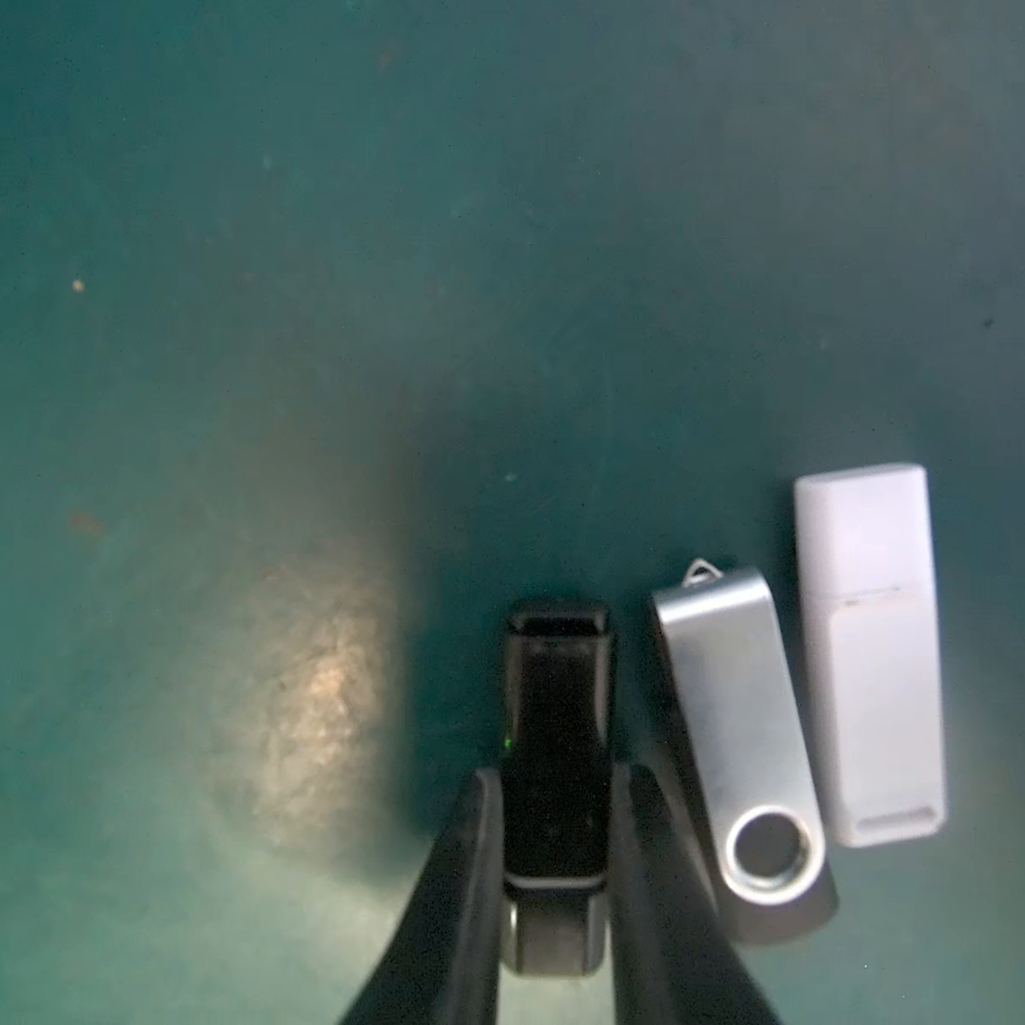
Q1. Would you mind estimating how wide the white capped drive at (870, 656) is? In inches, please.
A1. 0.8 in.

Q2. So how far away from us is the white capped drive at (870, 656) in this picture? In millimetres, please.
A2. 88 mm.

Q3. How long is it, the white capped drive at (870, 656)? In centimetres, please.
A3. 5.5 cm.

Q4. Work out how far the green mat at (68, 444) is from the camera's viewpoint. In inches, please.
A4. 3.4 in.

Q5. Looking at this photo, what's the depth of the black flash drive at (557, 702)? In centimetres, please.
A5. 8.4 cm.

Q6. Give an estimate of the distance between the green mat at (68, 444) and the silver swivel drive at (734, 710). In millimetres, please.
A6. 106 mm.

